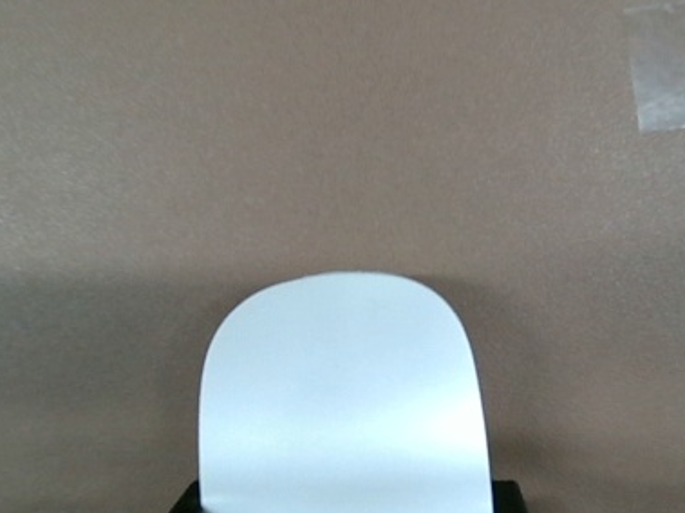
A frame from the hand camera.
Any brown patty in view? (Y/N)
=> N
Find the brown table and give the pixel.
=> (178,42)
